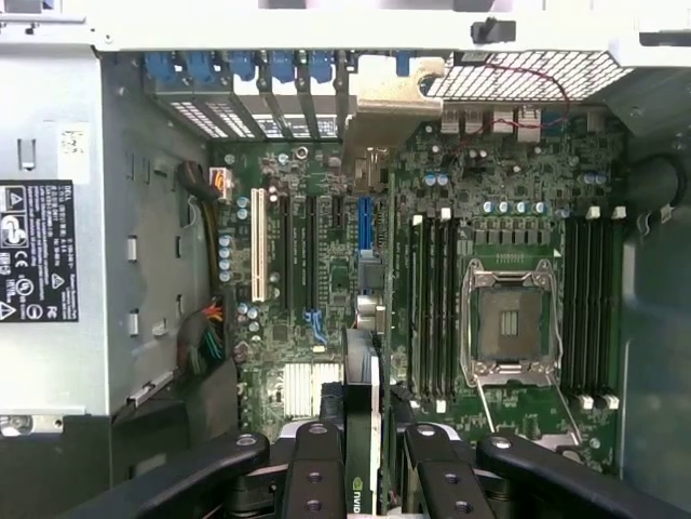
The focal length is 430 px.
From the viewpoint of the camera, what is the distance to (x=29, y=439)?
19.4 cm

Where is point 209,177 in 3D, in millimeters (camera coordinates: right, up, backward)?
(-98, 63, -308)

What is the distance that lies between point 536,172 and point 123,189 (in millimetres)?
291

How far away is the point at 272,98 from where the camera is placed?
237mm

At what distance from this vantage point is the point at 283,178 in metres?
0.334

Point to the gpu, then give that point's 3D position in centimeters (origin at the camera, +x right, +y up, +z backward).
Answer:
(364,400), at (0.6, -4.2, -13.2)

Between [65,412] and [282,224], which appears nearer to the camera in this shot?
[65,412]

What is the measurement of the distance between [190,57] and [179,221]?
0.354 feet

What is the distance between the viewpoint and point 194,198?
0.963ft

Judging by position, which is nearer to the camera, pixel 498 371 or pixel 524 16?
pixel 524 16

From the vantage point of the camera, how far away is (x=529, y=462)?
0.091m

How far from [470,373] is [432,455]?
0.259 m

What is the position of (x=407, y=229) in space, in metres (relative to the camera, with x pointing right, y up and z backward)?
(0.050, 0.027, -0.335)

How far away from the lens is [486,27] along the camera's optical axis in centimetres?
18.1

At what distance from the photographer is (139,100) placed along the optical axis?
0.728ft

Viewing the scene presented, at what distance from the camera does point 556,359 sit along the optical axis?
1.109 ft

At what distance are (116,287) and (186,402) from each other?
72 mm
